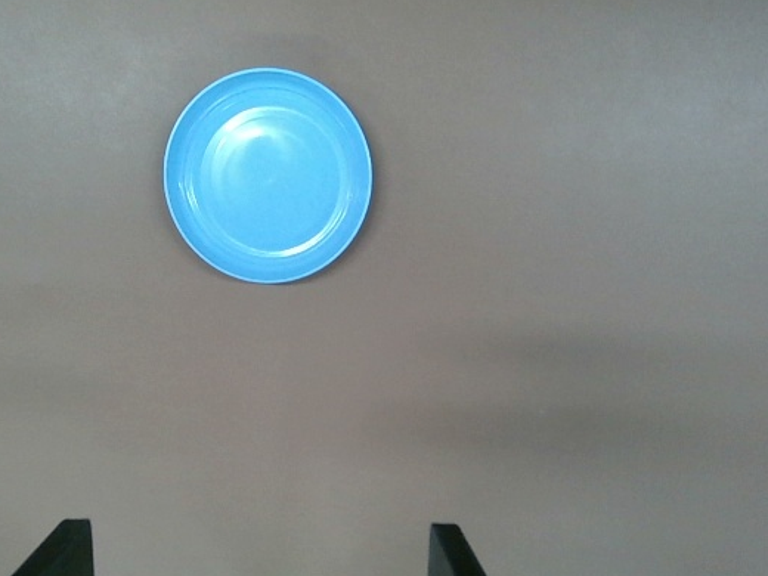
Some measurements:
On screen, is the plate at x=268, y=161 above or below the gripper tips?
Above.

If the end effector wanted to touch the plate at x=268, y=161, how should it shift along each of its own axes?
1.9 cm to the left, then 17.1 cm up, then 40.6 cm forward.

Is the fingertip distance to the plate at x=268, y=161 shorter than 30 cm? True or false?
False.

